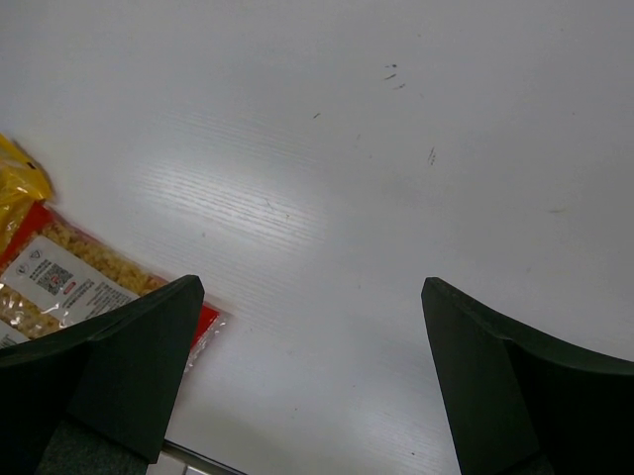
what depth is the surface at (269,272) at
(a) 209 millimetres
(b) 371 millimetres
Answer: (b) 371 millimetres
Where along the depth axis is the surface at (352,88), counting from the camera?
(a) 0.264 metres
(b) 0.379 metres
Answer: (b) 0.379 metres
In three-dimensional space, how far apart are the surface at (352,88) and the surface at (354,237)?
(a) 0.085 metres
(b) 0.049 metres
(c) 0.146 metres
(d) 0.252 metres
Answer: (c) 0.146 metres
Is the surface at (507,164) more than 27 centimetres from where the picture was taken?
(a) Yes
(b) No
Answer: (a) Yes
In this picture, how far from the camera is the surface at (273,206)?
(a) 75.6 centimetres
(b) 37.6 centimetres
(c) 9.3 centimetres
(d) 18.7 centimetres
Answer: (b) 37.6 centimetres
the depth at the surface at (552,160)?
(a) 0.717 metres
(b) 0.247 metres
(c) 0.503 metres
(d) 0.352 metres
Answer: (d) 0.352 metres
